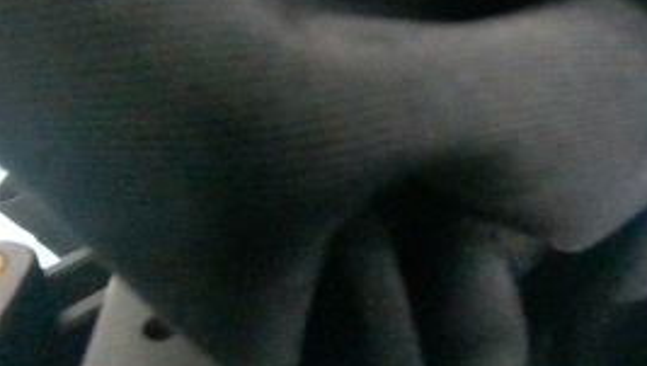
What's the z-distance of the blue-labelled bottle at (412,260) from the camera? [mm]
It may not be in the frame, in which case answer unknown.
unknown
Where in the image can you see the dark fabric? It may not be in the frame, in which case answer unknown.
(350,93)
